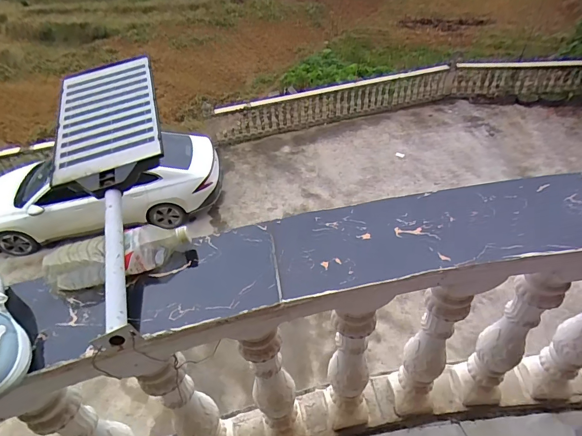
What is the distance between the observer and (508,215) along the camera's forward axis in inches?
25.39

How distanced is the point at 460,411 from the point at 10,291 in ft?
3.973

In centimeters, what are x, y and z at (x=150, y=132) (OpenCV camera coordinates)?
(-27.4, -16.6, 71.6)

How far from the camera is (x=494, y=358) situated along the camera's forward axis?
37.45 inches

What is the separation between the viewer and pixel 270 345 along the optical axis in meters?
0.731

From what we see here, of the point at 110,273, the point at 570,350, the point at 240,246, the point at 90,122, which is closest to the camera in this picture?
the point at 110,273

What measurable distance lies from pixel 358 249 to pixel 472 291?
0.236 meters

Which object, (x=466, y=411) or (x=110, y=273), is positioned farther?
(x=466, y=411)

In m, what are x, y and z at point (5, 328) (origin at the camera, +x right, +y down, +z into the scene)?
(-0.383, 0.148, 0.492)

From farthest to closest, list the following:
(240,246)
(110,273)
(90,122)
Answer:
(90,122)
(240,246)
(110,273)

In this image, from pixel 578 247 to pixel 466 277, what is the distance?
0.586 feet

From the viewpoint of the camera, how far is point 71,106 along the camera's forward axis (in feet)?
2.674

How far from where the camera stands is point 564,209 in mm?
644

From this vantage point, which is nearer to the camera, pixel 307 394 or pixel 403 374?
pixel 403 374

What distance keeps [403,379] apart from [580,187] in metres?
0.678

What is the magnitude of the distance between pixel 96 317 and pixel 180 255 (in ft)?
0.543

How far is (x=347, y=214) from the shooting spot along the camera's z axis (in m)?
0.670

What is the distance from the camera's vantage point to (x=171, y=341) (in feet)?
1.756

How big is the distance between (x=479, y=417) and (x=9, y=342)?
122.6cm

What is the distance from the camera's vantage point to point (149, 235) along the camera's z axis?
601 millimetres

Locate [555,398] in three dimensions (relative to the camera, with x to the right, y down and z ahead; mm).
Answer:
(813, 557, 1130)

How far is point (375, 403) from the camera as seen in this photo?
1153 millimetres

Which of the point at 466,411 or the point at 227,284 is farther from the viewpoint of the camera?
the point at 466,411
